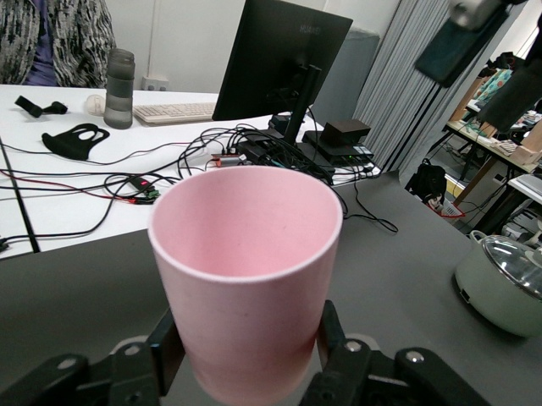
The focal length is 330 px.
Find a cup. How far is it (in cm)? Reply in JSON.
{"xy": [243, 237], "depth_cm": 15.6}
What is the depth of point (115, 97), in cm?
92.8
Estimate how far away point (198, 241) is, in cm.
14.6
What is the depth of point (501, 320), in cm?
79.9
